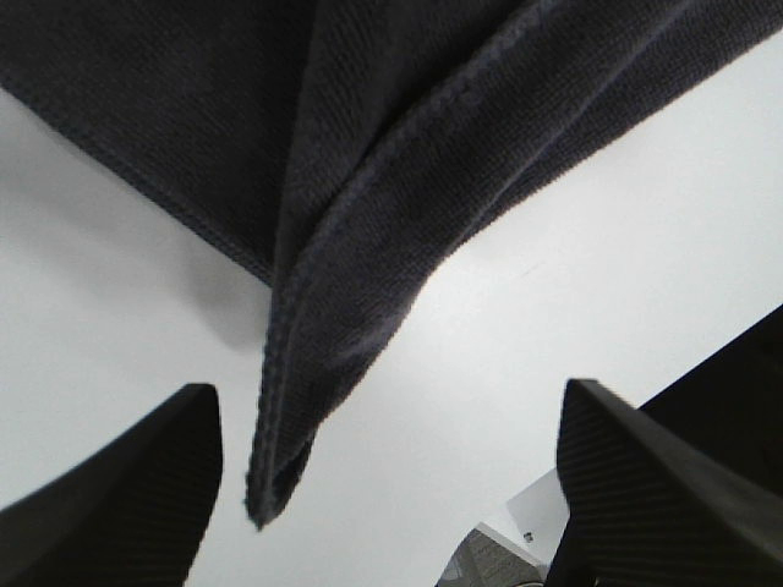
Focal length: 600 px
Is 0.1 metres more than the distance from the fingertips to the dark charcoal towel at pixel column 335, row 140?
yes
